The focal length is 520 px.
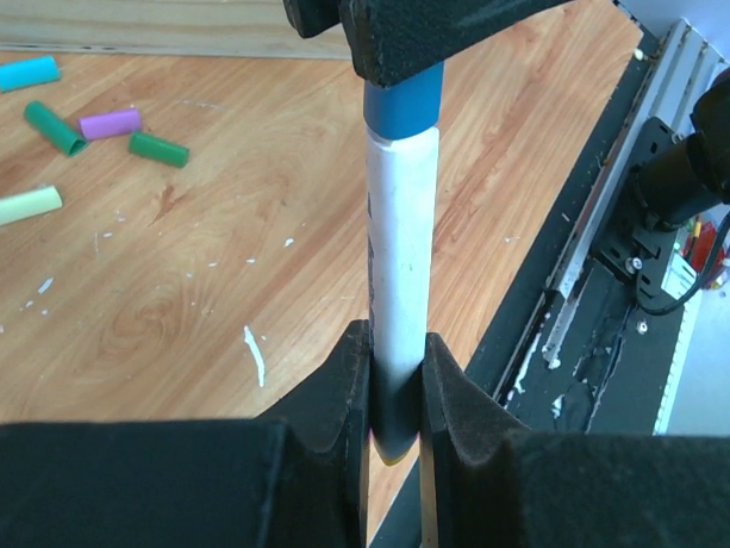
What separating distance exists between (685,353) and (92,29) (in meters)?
0.475

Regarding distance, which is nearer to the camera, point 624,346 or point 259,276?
point 259,276

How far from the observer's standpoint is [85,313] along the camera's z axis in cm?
26.2

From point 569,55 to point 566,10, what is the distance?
6.3 cm

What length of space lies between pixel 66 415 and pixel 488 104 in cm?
36.1

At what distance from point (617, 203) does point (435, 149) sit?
0.400 metres

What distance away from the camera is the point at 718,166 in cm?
35.2

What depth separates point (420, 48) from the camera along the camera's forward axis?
0.063 metres

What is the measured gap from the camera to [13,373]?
0.244 metres

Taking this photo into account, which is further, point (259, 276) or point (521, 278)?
point (521, 278)

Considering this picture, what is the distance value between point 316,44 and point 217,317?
0.200m

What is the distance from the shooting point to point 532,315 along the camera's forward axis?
1.215ft

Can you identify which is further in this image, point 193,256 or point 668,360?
point 668,360

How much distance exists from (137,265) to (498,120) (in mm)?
294

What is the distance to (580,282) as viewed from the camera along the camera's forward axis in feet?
1.287

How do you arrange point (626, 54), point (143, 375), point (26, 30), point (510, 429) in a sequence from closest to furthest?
point (510, 429)
point (143, 375)
point (26, 30)
point (626, 54)

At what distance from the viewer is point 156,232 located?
28.8 cm

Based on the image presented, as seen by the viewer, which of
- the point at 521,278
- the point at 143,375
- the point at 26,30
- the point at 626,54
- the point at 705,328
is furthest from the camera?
the point at 626,54

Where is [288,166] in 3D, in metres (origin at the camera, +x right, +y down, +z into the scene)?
(-0.048, -0.069, 0.332)

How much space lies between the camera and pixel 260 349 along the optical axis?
0.287 m

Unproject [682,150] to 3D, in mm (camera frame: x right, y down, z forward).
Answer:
(255, -99, 392)

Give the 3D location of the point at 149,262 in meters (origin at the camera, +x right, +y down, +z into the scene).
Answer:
(-0.114, -0.006, 0.281)

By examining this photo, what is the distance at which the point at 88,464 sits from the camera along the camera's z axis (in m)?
0.034
